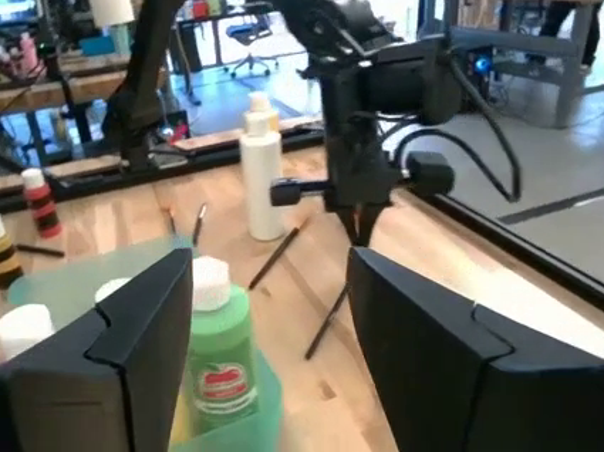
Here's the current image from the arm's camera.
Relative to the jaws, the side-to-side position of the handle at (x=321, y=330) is 0.071 metres right.
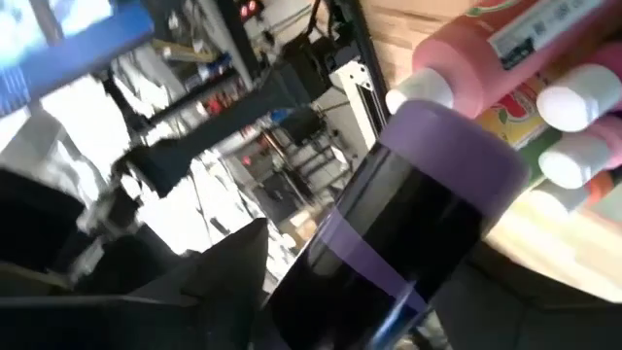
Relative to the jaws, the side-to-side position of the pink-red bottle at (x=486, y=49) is 0.070 metres right.
